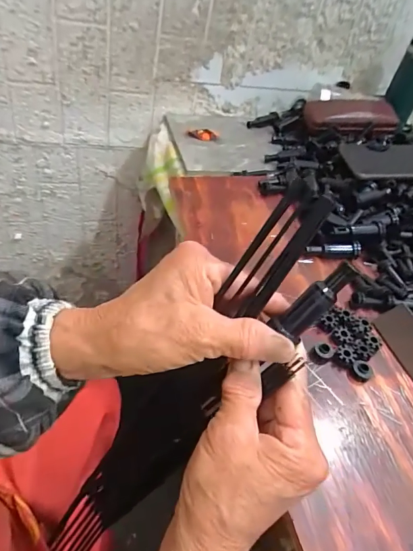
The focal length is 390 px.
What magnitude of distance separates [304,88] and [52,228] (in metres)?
0.600

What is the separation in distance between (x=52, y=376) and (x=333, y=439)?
23.0 cm

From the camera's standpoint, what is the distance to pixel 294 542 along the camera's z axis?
0.266m

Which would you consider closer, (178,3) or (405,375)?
(405,375)

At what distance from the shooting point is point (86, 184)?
799 mm

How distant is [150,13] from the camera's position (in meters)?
0.601

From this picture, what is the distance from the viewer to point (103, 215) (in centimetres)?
87.0

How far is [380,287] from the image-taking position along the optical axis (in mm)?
435

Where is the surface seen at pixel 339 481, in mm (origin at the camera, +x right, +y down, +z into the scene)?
(103, 159, 299)

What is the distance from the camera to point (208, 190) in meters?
0.545

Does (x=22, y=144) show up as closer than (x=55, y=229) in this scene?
Yes

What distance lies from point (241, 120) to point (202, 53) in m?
0.140

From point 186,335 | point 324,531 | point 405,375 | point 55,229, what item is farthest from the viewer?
point 55,229

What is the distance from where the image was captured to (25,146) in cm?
70.9

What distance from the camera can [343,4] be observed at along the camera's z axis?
64.7 centimetres

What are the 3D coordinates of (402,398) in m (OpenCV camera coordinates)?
(0.180, 0.113, 0.355)

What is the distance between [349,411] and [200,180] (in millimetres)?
361

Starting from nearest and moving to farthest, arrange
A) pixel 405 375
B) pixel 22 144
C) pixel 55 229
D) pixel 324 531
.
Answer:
pixel 324 531 → pixel 405 375 → pixel 22 144 → pixel 55 229

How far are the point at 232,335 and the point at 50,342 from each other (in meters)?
0.104

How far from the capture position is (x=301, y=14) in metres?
0.650

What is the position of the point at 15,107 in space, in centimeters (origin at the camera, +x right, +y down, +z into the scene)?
(-32.5, -28.7, 65.9)

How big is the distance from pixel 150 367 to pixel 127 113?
0.617 m
